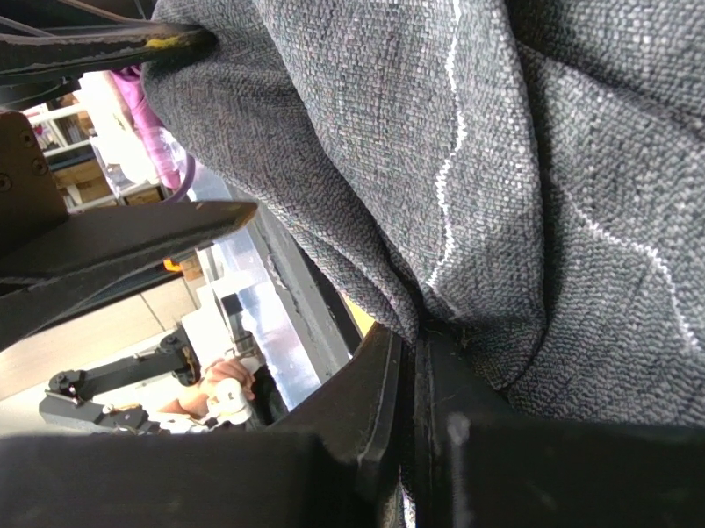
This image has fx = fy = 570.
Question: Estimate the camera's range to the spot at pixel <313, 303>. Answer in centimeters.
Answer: 34.9 centimeters

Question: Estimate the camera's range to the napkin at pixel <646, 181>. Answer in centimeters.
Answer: 7.8 centimeters

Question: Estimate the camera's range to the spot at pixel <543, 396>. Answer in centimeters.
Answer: 11.8 centimeters

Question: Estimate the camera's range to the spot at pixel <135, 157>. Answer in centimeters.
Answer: 94.5 centimeters

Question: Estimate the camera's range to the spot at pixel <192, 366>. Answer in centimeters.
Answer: 117.4 centimeters

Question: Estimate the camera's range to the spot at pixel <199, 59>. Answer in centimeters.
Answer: 16.6 centimeters

